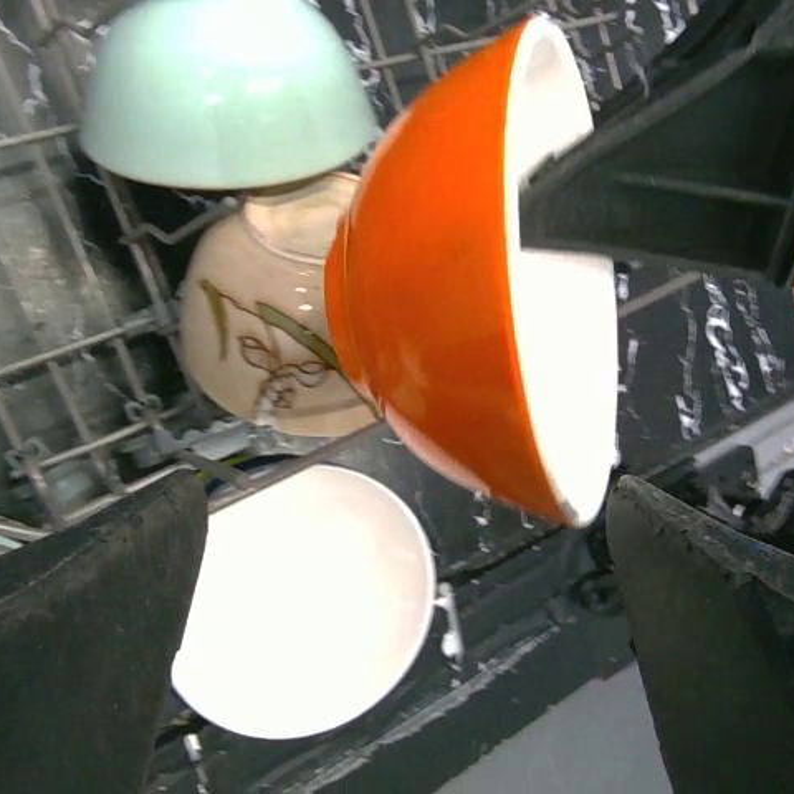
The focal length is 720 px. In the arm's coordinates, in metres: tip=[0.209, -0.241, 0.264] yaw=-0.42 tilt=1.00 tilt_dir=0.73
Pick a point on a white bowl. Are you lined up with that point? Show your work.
White bowl: at (318, 579)
Where the gripper would land if lowered straight down: (184, 446)
Offset right in the image ≈ 0.051 m
Offset up in the image ≈ -0.057 m
Image right, in the arm's axes = (cos(yaw), sin(yaw)) = (cos(-0.42), sin(-0.42)) = (0.913, -0.408)
Image up, in the arm's axes = (-sin(yaw), cos(yaw)) = (0.408, 0.913)
Move = offset right * image right + offset up * image up = 0.051 * (0.913, -0.408) + (-0.057) * (0.408, 0.913) = (0.023, -0.073) m
Target = tip + move = (0.209, -0.241) + (0.023, -0.073) = (0.232, -0.314) m
Distance to move = sqrt(0.023^2 + (-0.073)^2) = 0.077 m
Lined up (within 0.02 m)? 0.077 >= 0.02, so no
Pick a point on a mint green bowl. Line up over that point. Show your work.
Mint green bowl: at (225, 91)
Where the gripper would land if lowered straight down: (184, 446)
Offset right in the image ≈ -0.001 m
Offset up in the image ≈ 0.127 m
Image right, in the arm's axes = (cos(yaw), sin(yaw)) = (cos(-0.42), sin(-0.42)) = (0.913, -0.408)
Image up, in the arm's axes = (-sin(yaw), cos(yaw)) = (0.408, 0.913)
Move = offset right * image right + offset up * image up = -0.001 * (0.913, -0.408) + 0.127 * (0.408, 0.913) = (0.051, 0.116) m
Target = tip + move = (0.209, -0.241) + (0.051, 0.116) = (0.260, -0.125) m
Distance to move = sqrt(0.051^2 + 0.116^2) = 0.127 m
Lined up before moving (within 0.02 m)? 0.127 >= 0.02, so no
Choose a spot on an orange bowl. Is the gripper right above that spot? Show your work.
Orange bowl: at (473, 321)
Where the gripper would land if lowered straight down: (184, 446)
Offset right in the image ≈ -0.001 m
Offset up in the image ≈ 0.032 m
Image right, in the arm's axes = (cos(yaw), sin(yaw)) = (cos(-0.42), sin(-0.42)) = (0.913, -0.408)
Image up, in the arm's axes = (-sin(yaw), cos(yaw)) = (0.408, 0.913)
Move = offset right * image right + offset up * image up = -0.001 * (0.913, -0.408) + 0.032 * (0.408, 0.913) = (0.012, 0.030) m
Target = tip + move = (0.209, -0.241) + (0.012, 0.030) = (0.221, -0.211) m
Distance to move = sqrt(0.012^2 + 0.030^2) = 0.032 m
Lined up (within 0.02 m)? 0.032 >= 0.02, so no
